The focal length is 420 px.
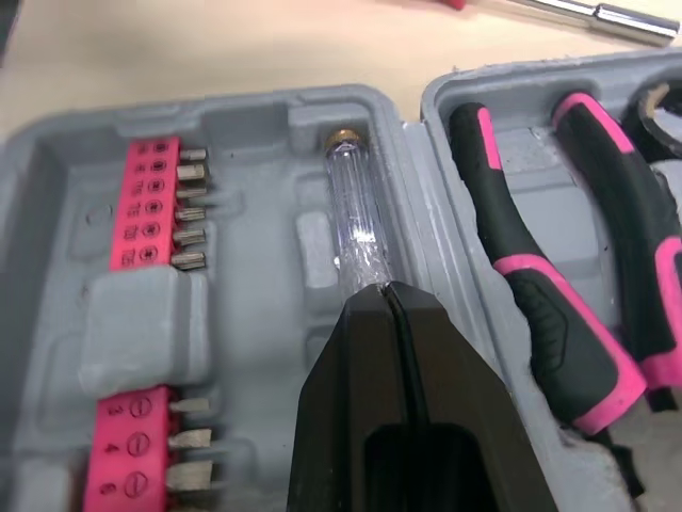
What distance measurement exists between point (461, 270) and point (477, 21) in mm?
136

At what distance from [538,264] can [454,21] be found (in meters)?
0.13

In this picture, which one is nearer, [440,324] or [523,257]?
[440,324]

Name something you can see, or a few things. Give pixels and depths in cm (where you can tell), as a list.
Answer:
- clear tube (356, 214)
- open tool case (256, 108): 13.2 cm

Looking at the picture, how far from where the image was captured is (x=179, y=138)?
0.13 metres

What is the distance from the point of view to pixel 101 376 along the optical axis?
0.09 metres

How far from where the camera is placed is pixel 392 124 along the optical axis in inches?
5.07

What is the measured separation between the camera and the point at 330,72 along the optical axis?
0.17 metres

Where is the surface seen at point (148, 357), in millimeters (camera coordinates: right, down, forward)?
(-44, 23, 96)

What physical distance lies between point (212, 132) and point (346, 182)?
0.156 feet

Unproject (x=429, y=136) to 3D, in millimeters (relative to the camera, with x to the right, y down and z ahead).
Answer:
(27, -38, 129)

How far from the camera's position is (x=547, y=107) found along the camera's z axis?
14.3 cm

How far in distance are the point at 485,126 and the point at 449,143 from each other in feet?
0.04

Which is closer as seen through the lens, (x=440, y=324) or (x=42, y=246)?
(x=440, y=324)

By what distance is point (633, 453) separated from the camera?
88mm

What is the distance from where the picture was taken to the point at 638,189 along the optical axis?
0.12 m

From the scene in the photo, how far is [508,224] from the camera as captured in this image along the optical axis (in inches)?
4.45

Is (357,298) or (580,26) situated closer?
(357,298)
